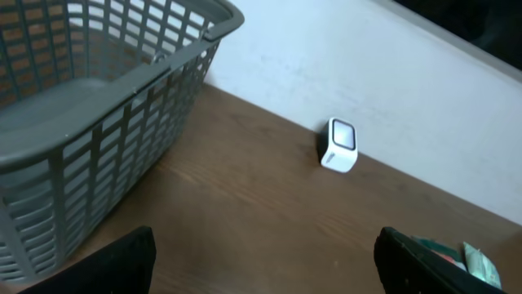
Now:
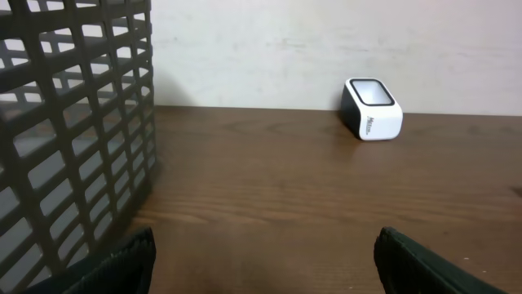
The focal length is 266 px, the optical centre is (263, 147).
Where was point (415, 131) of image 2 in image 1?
[362, 172]
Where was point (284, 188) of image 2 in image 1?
[254, 180]
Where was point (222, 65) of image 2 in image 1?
[247, 67]
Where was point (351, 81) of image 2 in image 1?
[334, 120]
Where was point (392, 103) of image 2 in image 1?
[353, 148]
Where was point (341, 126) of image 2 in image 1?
[313, 148]
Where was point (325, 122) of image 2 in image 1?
[303, 141]
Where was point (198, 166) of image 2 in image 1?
[204, 142]
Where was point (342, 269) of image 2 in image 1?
[266, 241]
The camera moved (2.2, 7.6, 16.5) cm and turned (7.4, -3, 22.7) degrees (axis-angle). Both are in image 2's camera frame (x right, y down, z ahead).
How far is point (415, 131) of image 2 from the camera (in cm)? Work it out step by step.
In image 1: (362, 172)
Lens distortion: small
Without the rotation = (362, 172) rotated by (-7.4, 3, -22.7) degrees = (388, 163)
Disparity in y = 163 - 131 = 32 px
Pixels from centre = 163 - 147 = 16 px
Depth = (focal length * move down - pixels from centre * move ahead) / disparity = (266 * 7.6 - 16 * 16.5) / 32 = (2021.6 - 264) / 32 = 1757.6 / 32 = 54.9 cm
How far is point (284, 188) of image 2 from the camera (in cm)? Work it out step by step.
In image 1: (254, 180)
Lens distortion: small
Without the rotation = (254, 180) rotated by (-7.4, 3, -22.7) degrees = (288, 213)
Disparity in y = 213 - 188 = 25 px
Pixels from centre = 213 - 147 = 66 px
Depth = (focal length * move down - pixels from centre * move ahead) / disparity = (266 * 7.6 - 66 * 16.5) / 25 = (2021.6 - 1089) / 25 = 932.6 / 25 = 37.3 cm
